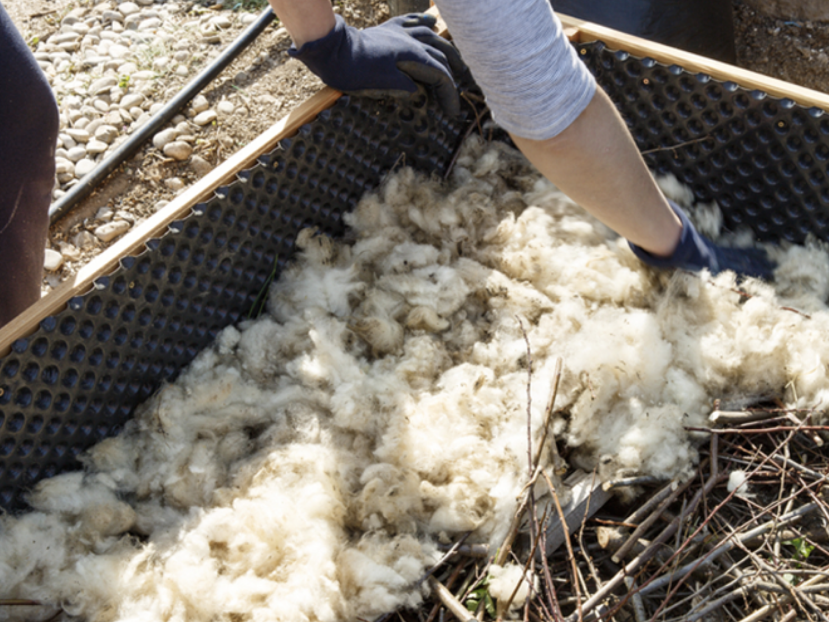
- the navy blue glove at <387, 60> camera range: 0.996m
